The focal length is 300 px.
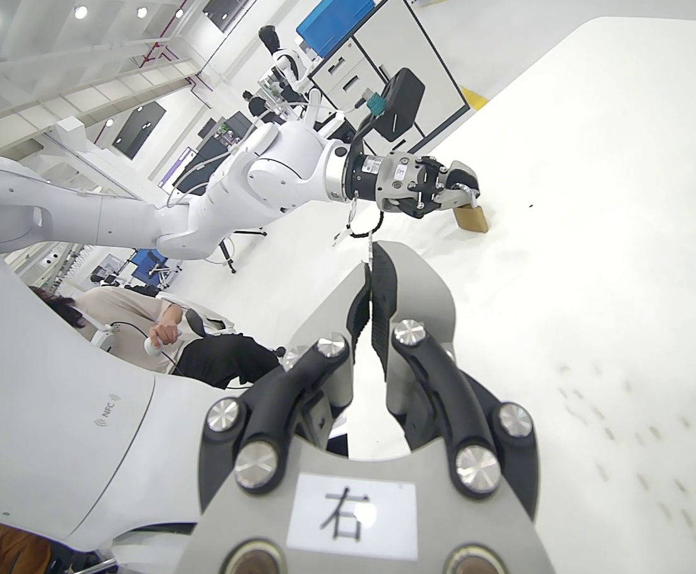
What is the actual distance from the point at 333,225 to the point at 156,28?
5141 mm

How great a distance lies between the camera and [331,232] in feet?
8.362

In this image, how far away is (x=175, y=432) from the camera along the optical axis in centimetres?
39.6

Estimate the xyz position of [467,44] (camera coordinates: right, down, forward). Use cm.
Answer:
(123.2, -248.6, 281.5)

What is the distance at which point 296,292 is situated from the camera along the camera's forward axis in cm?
240.1

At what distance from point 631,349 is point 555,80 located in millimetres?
404

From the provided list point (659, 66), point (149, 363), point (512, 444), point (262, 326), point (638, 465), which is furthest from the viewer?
point (262, 326)

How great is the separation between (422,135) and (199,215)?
88.59 inches

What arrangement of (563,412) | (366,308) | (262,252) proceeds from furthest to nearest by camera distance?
(262,252)
(563,412)
(366,308)

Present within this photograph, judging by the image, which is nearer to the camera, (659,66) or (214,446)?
(214,446)

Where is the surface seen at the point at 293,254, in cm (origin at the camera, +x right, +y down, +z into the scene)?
(-50.0, -31.4, 289.8)

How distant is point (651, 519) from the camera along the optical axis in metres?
0.148

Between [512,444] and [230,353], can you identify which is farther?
[230,353]

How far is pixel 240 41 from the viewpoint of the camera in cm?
479.0

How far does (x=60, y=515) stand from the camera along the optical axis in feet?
1.027

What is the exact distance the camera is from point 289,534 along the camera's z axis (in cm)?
5.3

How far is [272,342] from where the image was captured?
7.360 ft

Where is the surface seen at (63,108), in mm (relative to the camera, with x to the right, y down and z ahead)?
(-3758, -2333, 3606)

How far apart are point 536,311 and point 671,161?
0.573ft

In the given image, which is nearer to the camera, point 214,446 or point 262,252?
point 214,446

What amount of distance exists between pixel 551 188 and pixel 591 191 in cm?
4.2

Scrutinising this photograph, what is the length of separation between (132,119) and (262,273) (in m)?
4.182

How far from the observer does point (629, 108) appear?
281 millimetres
